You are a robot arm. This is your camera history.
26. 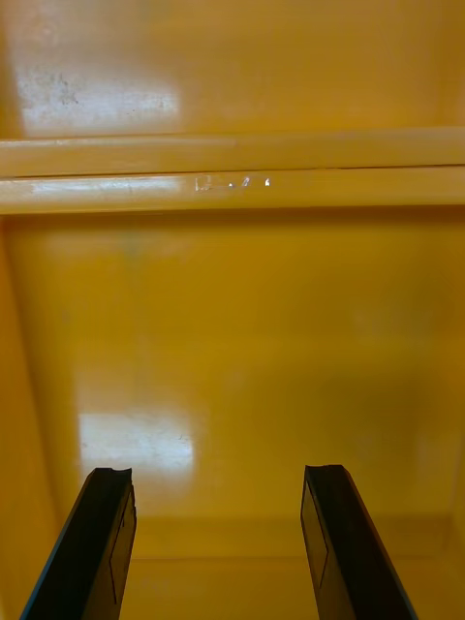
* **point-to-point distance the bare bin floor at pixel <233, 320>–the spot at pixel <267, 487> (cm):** 13.1
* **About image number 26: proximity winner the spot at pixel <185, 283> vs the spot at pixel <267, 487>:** spot at pixel <185, 283>
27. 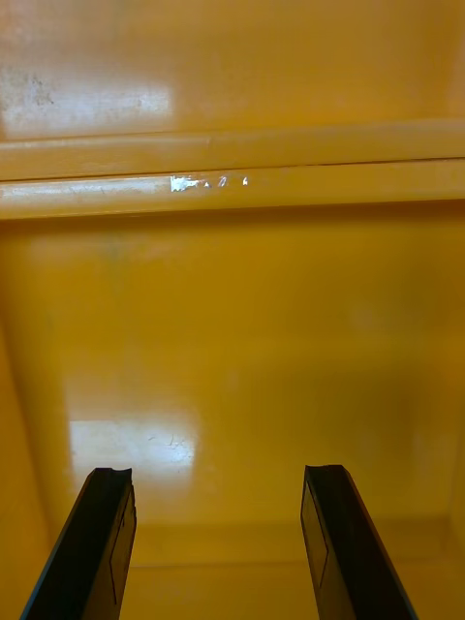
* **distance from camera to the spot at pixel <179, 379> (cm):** 24.6
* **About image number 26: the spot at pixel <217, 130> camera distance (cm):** 21.4
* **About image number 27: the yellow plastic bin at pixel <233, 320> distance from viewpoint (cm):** 23.5
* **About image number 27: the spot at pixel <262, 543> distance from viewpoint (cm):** 28.2
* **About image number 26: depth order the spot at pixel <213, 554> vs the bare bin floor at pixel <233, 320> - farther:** spot at pixel <213, 554>
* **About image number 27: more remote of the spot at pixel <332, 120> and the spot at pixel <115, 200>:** spot at pixel <332, 120>
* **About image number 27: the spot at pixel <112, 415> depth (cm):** 25.5
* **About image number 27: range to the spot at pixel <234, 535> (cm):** 28.0
